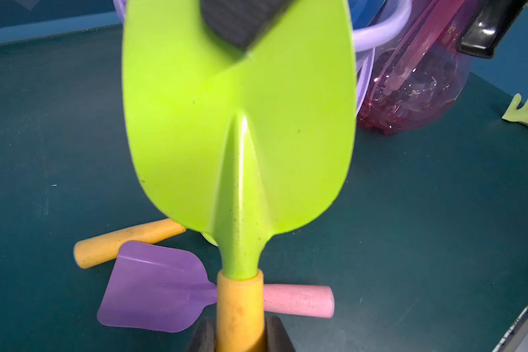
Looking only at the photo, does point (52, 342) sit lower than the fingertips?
yes
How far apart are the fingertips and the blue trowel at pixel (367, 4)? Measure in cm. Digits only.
22.9
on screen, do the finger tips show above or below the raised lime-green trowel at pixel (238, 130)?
below
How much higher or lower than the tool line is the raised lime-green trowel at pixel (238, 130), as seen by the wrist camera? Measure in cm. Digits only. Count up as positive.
7.2
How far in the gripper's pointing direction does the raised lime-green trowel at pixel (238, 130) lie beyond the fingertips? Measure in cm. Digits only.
0.8
